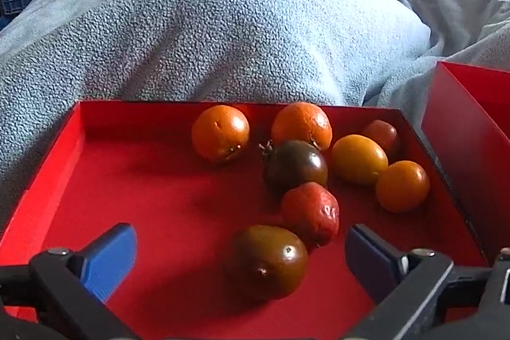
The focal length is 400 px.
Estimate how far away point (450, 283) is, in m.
0.083
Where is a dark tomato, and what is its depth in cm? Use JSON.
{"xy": [269, 262], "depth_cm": 16.8}
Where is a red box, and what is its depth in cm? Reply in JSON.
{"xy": [471, 134], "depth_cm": 24.2}
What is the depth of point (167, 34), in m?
0.277
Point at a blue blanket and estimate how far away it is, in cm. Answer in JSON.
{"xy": [232, 27], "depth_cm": 28.4}
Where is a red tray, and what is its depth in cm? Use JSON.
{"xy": [147, 187], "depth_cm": 25.4}
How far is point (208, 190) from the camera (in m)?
0.256
